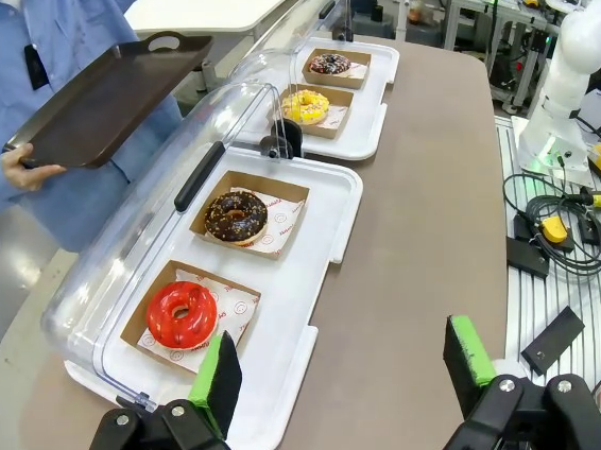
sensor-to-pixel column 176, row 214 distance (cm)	35.5
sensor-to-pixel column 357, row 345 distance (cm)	45.9
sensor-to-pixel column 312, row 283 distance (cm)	50.1
